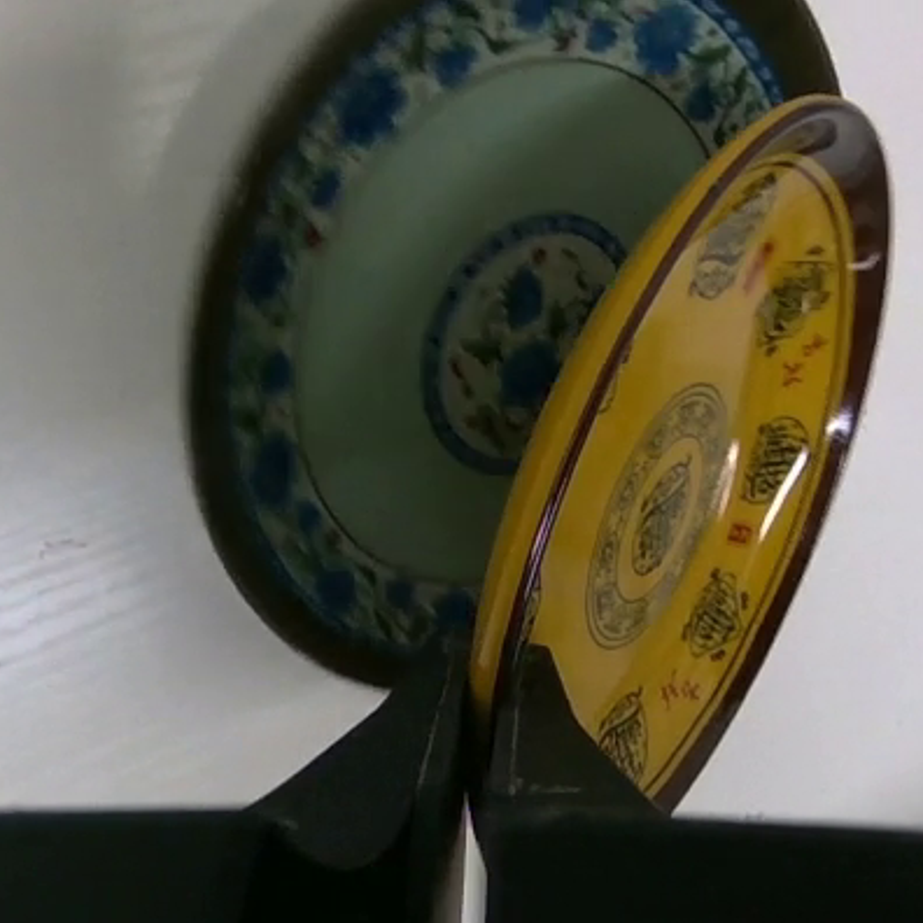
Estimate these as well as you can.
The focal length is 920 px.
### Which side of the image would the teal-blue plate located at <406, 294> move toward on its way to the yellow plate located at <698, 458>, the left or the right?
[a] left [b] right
b

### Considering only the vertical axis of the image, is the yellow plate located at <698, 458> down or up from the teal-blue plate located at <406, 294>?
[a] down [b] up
a

